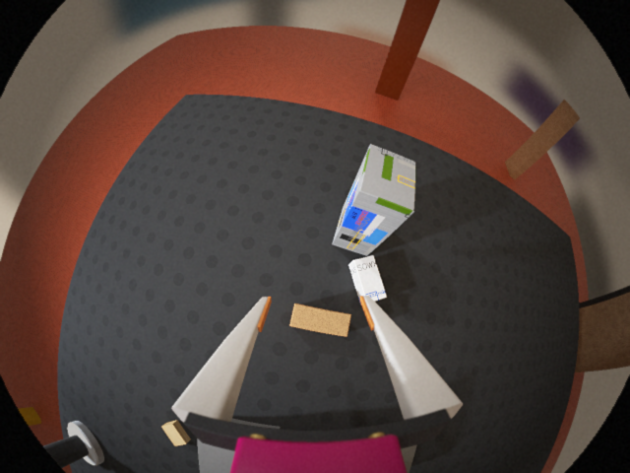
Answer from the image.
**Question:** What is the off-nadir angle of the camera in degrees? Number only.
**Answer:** 23

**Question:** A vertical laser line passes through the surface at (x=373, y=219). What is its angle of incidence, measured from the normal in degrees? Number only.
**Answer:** 90

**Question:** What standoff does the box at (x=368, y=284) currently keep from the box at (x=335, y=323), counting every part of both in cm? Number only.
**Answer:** 2.4

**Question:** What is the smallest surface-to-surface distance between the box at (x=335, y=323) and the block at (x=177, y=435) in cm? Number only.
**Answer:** 20.6

